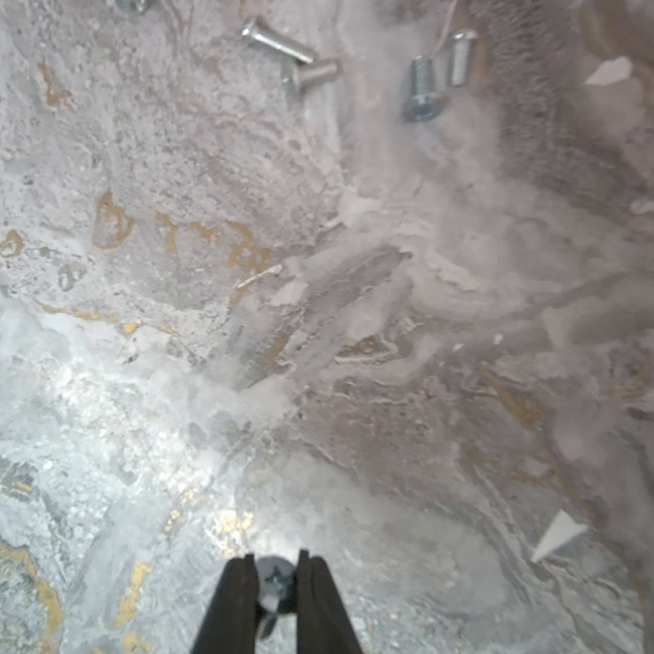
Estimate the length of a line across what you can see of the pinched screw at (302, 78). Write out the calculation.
Physical span ≈ 1.5 cm
Opposite edges: (281, 78), (330, 79)
Span in pixels = sqrt((330 - 281)^2 + (79 - 78)^2) = 49 px
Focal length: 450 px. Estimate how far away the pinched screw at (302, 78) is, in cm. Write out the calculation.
Depth = focal length * physical span / span in pixels = 450 * 1.5 / 49 = 13.8 cm
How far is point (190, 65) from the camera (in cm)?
13.9
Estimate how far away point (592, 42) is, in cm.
13.2
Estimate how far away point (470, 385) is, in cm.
14.0
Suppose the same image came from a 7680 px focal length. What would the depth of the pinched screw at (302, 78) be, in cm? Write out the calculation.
Depth = focal length * physical span / span in pixels = 7680 * 1.5 / 49 = 235.1 cm
